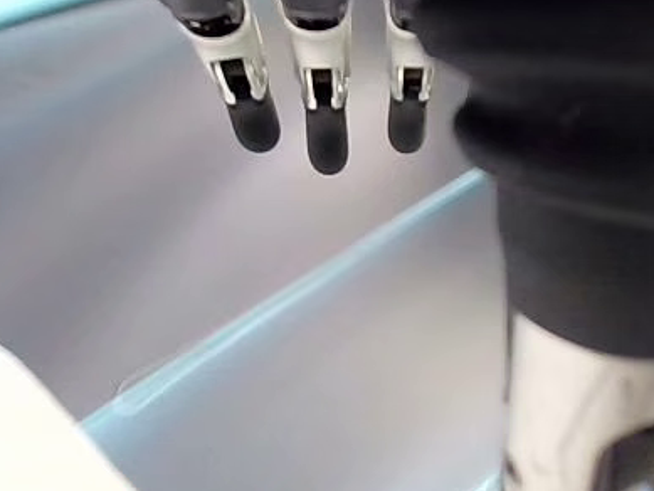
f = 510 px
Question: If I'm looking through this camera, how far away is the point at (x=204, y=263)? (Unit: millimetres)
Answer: Roughly 974 millimetres from the viewpoint.

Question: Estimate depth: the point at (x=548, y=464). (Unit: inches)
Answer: Approximately 6.2 inches.

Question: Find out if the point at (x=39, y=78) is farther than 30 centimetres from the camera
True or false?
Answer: true

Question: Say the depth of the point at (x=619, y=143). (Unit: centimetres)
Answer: Looks like 6.1 centimetres.

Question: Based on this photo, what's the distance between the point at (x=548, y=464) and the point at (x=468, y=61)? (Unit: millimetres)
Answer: 142 millimetres or so.

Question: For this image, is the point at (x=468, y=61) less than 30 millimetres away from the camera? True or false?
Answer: false

